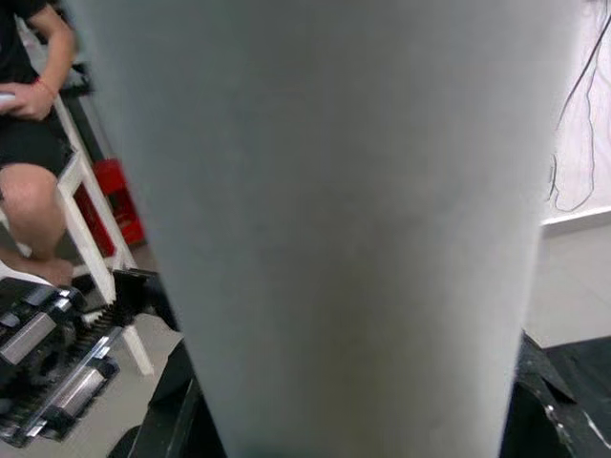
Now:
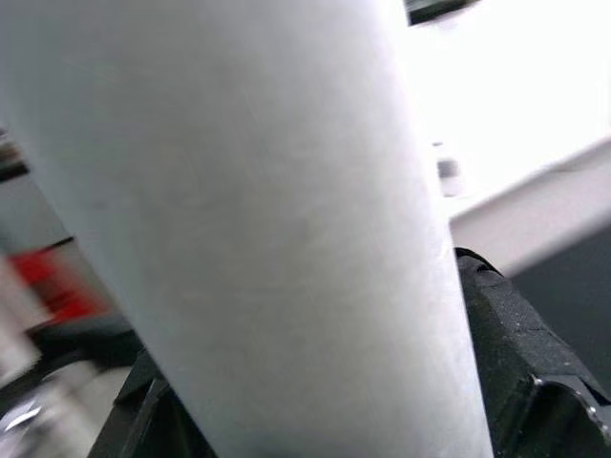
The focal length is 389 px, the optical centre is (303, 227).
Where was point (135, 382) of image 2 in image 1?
on the gripper
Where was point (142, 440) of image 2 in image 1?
on the gripper
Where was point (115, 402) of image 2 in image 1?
on the gripper
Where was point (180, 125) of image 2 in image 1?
out of view
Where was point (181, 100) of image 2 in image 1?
out of view
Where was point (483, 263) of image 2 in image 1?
on the gripper
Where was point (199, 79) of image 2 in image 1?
out of view
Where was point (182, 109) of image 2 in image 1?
out of view
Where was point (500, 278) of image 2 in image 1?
on the gripper
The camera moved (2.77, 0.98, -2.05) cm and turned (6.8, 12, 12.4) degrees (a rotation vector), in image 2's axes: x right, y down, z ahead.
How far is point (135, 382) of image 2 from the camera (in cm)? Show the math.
Match in image 1: it moves with the camera, so can't triangulate
Depth ~ 6.6 cm
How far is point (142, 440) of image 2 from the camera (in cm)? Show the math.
Match in image 1: it moves with the camera, so can't triangulate
Depth ~ 5.8 cm
